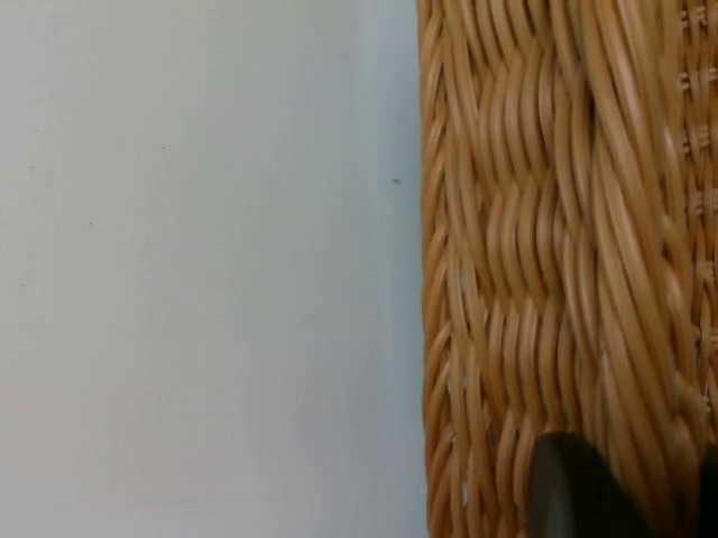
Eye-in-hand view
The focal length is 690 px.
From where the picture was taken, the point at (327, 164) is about 33.6 centimeters away.
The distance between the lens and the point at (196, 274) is 28.7 centimeters.
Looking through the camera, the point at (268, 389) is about 30.3 centimeters away.
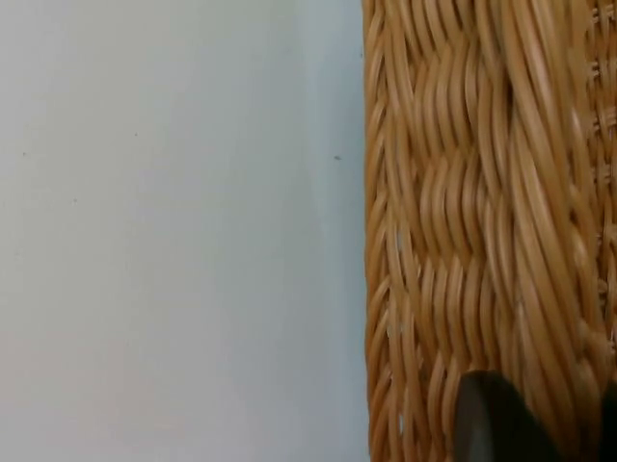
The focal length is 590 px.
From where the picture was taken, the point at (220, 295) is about 30.2 centimeters away.
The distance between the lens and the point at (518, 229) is 11.1 centimeters.
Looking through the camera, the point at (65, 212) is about 25.9 centimeters away.
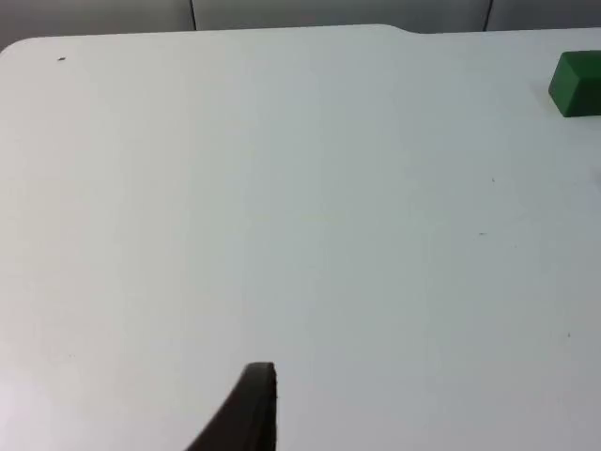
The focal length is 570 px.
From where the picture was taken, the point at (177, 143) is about 61.0 centimeters away.
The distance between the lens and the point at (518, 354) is 44.3 centimeters.
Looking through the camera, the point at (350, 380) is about 43.0 centimeters away.
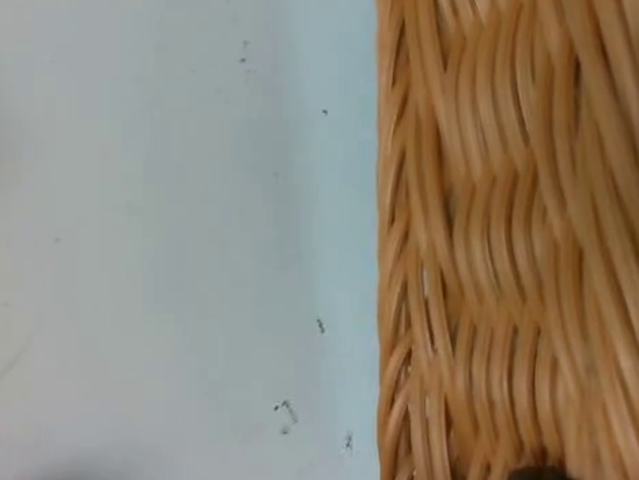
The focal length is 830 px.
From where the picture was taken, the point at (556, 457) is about 11.3 centimeters away.
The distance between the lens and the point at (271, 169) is 36.7 centimeters.
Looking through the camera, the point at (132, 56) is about 33.1 centimeters away.
